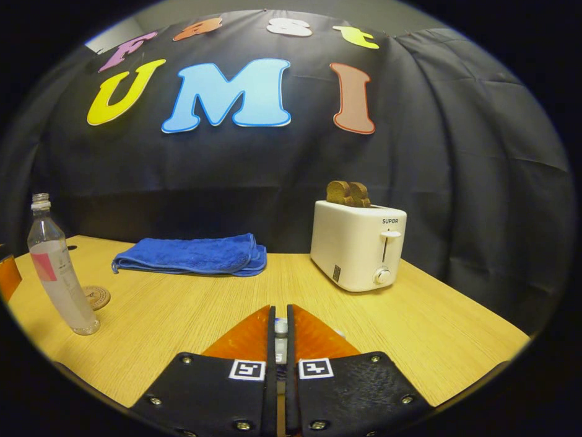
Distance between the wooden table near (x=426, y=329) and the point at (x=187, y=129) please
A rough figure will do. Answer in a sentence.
It comes to 68cm.
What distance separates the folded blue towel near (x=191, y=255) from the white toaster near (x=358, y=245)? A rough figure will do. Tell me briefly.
About 34cm.
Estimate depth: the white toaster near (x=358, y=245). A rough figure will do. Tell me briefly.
Depth: 30cm.
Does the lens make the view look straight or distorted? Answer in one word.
Distorted
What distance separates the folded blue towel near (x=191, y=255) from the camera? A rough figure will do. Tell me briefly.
Roughly 39cm from the viewpoint.
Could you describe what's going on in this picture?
A gripper with orange fingers reaches over a light wooden table holding a white toaster with bread in it, a folded blue cloth and a clear plastic bottle. Behind the table hangs a black curtain decorated with colourful letters, including a large "UMI".
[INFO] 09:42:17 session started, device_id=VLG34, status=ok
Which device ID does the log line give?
The log line gives the device ID as VLG34.
